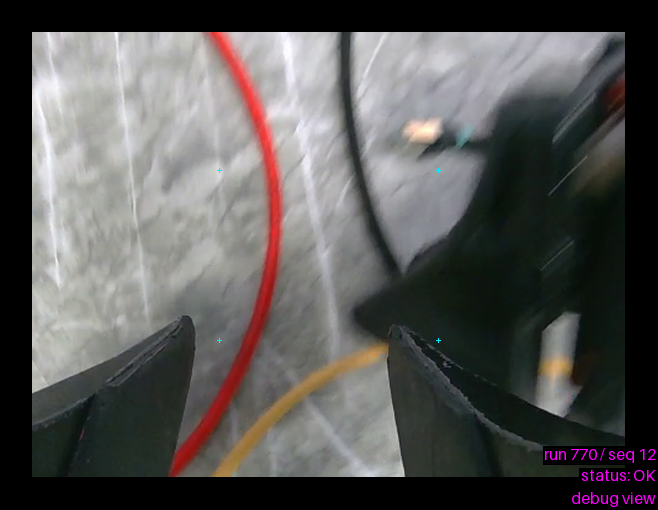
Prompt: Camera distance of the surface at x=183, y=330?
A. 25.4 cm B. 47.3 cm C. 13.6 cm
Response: C

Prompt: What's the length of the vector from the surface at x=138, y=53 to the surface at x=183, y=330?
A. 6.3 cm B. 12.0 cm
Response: B

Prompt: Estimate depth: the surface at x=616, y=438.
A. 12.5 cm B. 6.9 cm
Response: B

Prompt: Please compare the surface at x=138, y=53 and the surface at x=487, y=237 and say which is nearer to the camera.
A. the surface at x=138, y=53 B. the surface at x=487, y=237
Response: B

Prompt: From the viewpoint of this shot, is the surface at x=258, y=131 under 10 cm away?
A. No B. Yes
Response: A

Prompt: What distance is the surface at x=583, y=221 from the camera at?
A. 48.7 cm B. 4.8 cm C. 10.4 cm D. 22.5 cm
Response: C

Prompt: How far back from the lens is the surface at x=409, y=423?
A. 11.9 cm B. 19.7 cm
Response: A

